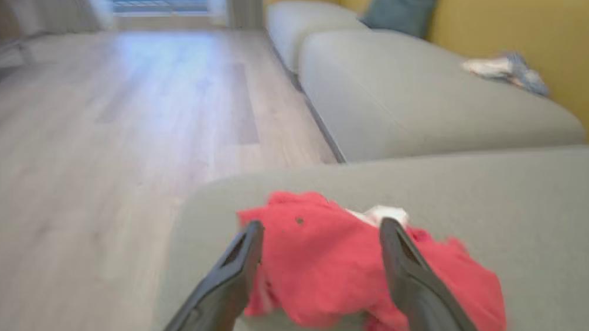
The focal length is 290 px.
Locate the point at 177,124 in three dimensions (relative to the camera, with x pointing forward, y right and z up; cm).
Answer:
(136.7, -52.3, 18.2)

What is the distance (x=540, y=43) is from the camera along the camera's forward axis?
2.687ft

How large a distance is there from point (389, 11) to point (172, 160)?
1.200 metres

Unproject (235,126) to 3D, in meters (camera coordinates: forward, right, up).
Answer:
(1.357, -0.264, 0.175)

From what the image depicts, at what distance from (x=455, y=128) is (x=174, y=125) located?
1170 mm

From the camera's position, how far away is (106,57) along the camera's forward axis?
2.251m

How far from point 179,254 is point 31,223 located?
2.716 ft

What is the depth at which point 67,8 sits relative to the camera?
2.801 meters

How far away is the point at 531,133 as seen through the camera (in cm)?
62.7

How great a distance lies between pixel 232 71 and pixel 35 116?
1061 mm

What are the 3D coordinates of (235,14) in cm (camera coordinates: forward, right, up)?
(314.0, -59.8, 156.2)

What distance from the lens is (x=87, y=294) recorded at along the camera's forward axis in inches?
26.78

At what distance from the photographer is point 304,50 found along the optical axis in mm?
1416

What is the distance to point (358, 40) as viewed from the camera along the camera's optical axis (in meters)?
1.220

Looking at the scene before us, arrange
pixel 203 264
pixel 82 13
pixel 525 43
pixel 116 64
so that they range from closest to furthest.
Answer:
pixel 203 264 < pixel 525 43 < pixel 116 64 < pixel 82 13

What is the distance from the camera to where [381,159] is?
69.3cm

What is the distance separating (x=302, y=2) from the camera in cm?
214.9

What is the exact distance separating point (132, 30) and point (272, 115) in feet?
7.915

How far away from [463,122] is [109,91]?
5.851 ft

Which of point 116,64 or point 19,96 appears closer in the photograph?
point 19,96

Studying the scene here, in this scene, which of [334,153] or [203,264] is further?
[334,153]

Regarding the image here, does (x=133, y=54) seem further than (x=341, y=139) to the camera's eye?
Yes

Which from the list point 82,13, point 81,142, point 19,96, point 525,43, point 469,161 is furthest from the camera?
point 82,13
